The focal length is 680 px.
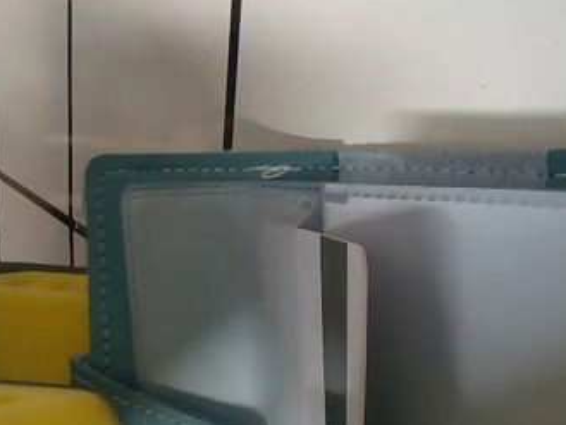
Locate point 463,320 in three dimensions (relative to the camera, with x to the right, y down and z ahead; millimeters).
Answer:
(23, 14, 84)

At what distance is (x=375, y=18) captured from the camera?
10.8 cm

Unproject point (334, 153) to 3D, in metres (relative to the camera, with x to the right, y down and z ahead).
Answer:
(0.008, -0.009, 0.102)

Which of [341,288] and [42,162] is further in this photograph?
[42,162]

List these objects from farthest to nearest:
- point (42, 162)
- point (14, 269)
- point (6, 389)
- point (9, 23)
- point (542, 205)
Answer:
point (9, 23) → point (42, 162) → point (14, 269) → point (6, 389) → point (542, 205)

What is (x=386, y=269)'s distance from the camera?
0.093m

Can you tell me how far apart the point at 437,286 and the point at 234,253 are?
39 millimetres

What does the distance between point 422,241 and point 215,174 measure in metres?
0.041

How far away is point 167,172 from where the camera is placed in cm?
12.4

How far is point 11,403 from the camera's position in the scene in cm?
9.6

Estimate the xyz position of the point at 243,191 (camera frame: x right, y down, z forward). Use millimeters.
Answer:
(-6, -3, 111)

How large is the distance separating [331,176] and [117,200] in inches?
1.93

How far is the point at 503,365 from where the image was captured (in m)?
0.079

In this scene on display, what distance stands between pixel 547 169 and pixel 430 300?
0.023 meters

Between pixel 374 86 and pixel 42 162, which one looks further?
pixel 42 162

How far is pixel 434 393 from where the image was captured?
8.7 centimetres

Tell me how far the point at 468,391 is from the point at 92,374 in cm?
7.9

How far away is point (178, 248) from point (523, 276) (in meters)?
0.065

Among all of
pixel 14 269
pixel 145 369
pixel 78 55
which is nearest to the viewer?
pixel 145 369

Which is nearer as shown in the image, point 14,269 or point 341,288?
point 341,288

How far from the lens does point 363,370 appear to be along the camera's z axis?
0.087 meters

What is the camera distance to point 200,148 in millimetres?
157

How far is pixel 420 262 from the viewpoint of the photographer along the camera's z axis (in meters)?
0.089
